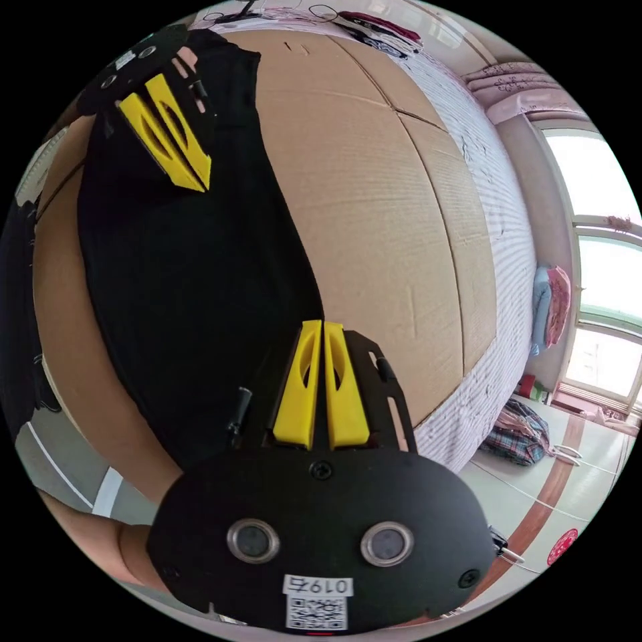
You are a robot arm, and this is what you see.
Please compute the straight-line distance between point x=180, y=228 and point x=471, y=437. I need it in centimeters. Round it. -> Approx. 121 centimetres
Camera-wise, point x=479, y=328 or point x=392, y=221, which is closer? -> Point x=392, y=221
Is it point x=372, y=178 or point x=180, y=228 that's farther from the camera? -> Point x=372, y=178
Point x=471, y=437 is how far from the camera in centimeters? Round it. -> Approx. 64 centimetres
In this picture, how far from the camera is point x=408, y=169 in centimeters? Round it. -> Approx. 29 centimetres
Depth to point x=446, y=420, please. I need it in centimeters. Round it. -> Approx. 50 centimetres
